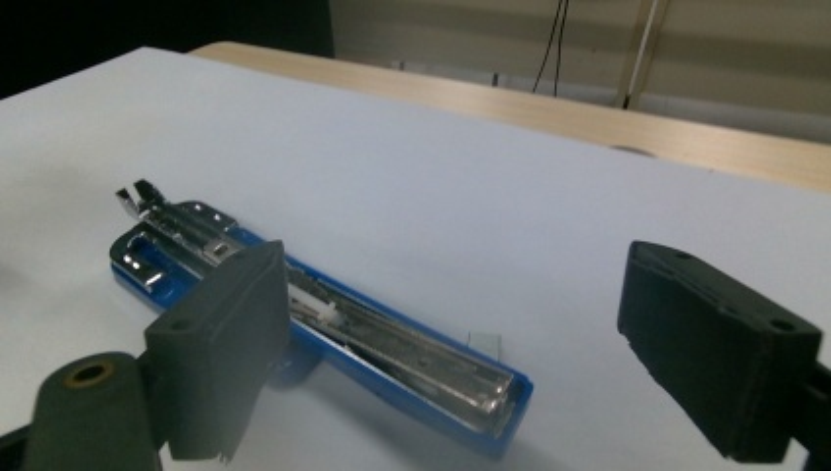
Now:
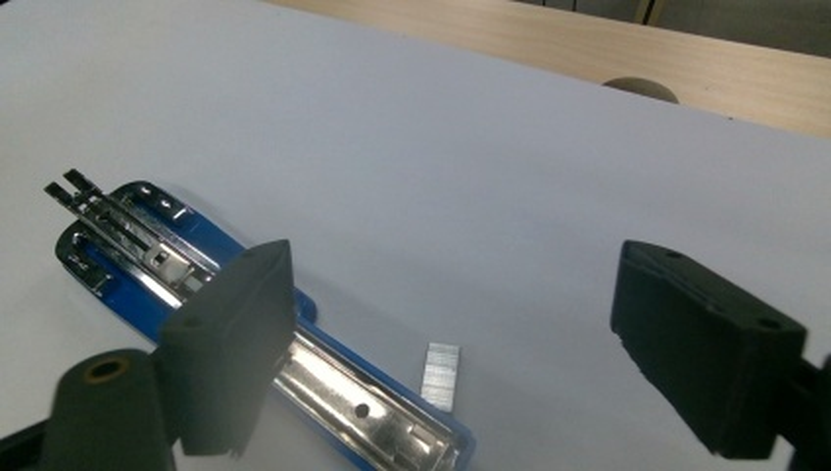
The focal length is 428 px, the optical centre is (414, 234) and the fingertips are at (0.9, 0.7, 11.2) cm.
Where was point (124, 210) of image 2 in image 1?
[184, 217]
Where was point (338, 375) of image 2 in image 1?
[397, 334]
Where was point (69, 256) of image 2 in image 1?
[124, 256]
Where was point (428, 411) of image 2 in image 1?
[481, 358]
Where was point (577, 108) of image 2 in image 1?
[579, 160]
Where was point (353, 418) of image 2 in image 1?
[416, 367]
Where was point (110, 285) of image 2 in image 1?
[162, 282]
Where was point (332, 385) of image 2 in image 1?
[393, 342]
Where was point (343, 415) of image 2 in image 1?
[406, 364]
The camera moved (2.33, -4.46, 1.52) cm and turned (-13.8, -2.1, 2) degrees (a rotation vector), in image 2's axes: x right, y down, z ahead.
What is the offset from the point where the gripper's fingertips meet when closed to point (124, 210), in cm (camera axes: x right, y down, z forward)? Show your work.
Match in image 1: (184, 217)
Lens distortion: small
With the camera's turn undone = (184, 217) rotated by (13.8, 2.1, -2) degrees = (194, 120)
Disparity in y = 120 - 210 = -90 px
Pixels from centre = 120 - 234 = -114 px
Depth = (focal length × move down - pixels from centre × move ahead) / disparity = (428 × (-4.46) - (-114) × 1.52) / (-90) = (-1908.88 - (-173.28)) / (-90) = -1735.6 / (-90) = 19.3 cm
Right of the camera = (x - centre x) × depth / focal length = (124 - 414) × 19.3 / 428 = -13.1 cm
Down from the camera = (y - centre y) × depth / focal length = (210 - 234) × 19.3 / 428 = -1.1 cm
From the fingertips = (right, down, depth) - fingertips = (-13.1, -1.1, 19.3) - (0.9, 0.7, 11.2) = (-14.0, -1.8, 8.1) cm
Would closing now pinch that exact spot? no
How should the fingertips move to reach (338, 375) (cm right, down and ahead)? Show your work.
Match in image 1: (397, 334)
Lens distortion: small
With the camera's turn undone = (397, 334) rotated by (13.8, 2.1, -2) degrees = (415, 229)
Disparity in y = 229 - 375 = -146 px
Pixels from centre = 229 - 234 = -5 px
Depth = (focal length × move down - pixels from centre × move ahead) / disparity = (428 × (-4.46) - (-5) × 1.52) / (-146) = (-1908.88 - (-7.6)) / (-146) = -1901.28 / (-146) = 13.0 cm
Right of the camera = (x - centre x) × depth / focal length = (338 - 414) × 13.0 / 428 = -2.3 cm
Down from the camera = (y - centre y) × depth / focal length = (375 - 234) × 13.0 / 428 = 4.3 cm
From the fingertips = (right, down, depth) - fingertips = (-2.3, 4.3, 13.0) - (0.9, 0.7, 11.2) = (-3.2, 3.6, 1.8) cm
Would closing now pinch that exact spot? no
